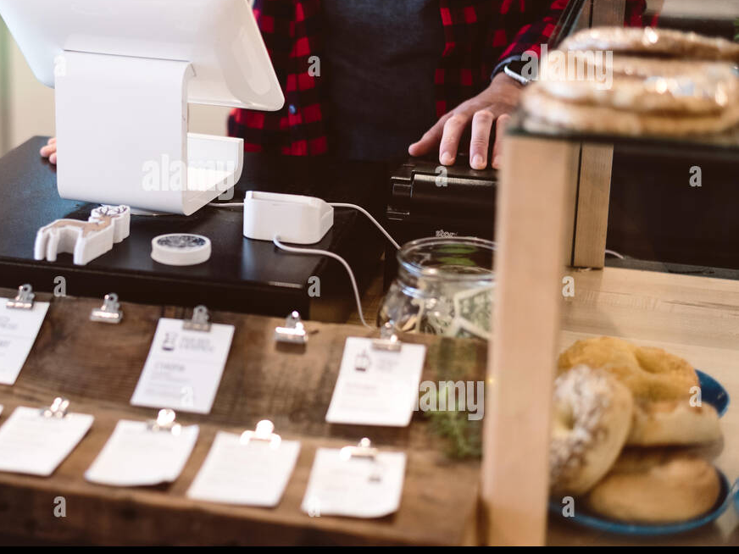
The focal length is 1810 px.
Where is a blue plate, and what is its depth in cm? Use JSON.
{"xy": [642, 529], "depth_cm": 136.8}
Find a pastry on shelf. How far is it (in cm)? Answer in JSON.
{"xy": [655, 488], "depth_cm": 137.7}
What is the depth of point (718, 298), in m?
1.80
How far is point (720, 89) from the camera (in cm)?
122.7
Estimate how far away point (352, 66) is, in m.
2.27
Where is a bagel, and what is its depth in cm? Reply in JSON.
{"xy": [635, 368], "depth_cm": 144.0}
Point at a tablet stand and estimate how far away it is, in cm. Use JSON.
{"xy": [136, 134], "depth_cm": 172.8}
